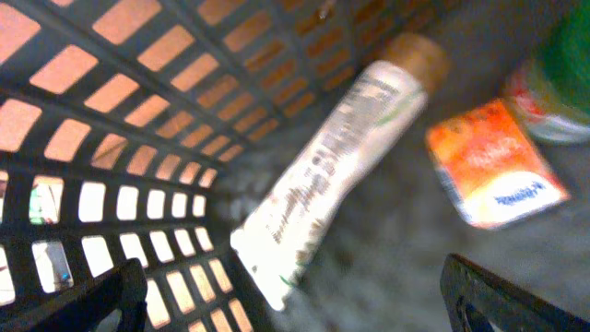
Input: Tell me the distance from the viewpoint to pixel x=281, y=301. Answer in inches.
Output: 8.6 in.
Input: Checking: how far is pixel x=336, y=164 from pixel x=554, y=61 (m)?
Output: 0.134 m.
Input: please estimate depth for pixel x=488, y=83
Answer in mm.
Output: 228 mm.
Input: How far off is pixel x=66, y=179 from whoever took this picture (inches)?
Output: 6.5 in.
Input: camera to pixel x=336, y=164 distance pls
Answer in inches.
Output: 8.6 in.
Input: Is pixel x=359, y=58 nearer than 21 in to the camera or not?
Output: Yes.
